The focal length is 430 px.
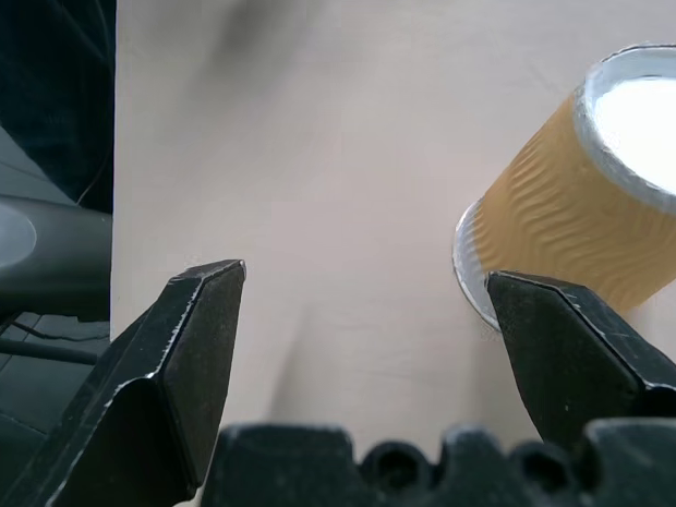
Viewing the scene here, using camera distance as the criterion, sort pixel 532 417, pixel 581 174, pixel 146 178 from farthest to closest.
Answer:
1. pixel 146 178
2. pixel 581 174
3. pixel 532 417

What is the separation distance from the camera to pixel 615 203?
0.353 feet

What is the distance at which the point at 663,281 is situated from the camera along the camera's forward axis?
0.421ft

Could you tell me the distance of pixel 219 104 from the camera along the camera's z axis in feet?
0.687

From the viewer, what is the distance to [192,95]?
0.693 feet

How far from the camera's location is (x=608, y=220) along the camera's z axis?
0.368ft

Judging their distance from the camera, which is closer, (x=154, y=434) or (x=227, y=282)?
(x=154, y=434)

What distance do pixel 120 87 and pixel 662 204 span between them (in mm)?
227

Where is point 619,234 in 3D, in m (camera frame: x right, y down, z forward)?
(0.074, -0.005, 0.113)

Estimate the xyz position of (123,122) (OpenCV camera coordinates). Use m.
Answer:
(-0.102, -0.062, 0.202)

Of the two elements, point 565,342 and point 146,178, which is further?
point 146,178

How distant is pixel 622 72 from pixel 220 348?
12.8 cm

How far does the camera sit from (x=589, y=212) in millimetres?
114

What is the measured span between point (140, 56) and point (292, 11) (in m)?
0.088

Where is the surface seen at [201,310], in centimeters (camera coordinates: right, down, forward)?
(-2.3, 1.0, 7.2)

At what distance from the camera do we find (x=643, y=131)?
113mm

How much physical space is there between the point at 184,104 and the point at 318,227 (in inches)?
3.76

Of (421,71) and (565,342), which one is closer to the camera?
(565,342)

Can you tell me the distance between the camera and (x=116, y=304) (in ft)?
0.526

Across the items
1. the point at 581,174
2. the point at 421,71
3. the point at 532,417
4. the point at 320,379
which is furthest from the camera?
the point at 421,71

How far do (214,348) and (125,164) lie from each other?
0.145m

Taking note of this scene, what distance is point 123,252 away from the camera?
171 millimetres

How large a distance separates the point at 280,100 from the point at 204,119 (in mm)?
38
